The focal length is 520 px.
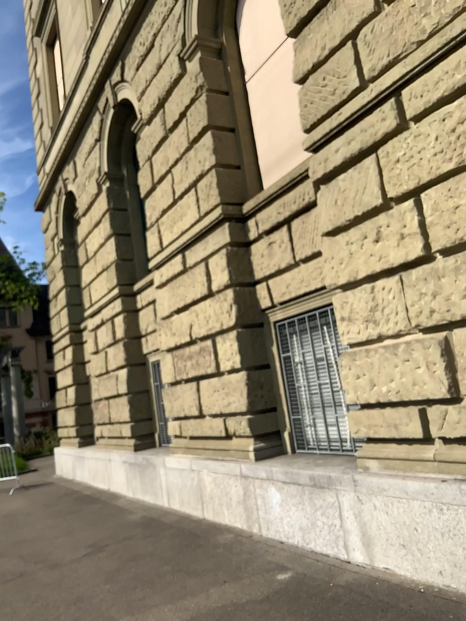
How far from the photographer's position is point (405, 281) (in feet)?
13.0

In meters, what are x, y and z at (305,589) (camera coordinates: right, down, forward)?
(0.55, 2.14, 3.93)

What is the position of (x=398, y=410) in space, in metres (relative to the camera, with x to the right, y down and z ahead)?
(1.27, 0.81, 4.00)

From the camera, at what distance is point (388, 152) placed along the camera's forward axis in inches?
159

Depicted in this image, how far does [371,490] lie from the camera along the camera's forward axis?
164 inches

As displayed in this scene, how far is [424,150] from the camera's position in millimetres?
3738

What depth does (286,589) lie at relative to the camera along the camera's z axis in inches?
157

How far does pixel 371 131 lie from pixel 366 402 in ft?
7.22

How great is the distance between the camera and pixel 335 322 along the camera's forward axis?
15.2 feet

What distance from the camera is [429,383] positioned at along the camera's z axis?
3740mm

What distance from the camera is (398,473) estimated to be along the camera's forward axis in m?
3.98

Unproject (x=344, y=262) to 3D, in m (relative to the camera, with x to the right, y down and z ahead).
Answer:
(0.96, -0.36, 4.48)

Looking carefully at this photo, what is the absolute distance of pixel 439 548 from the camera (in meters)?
3.47

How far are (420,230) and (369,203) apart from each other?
57 cm
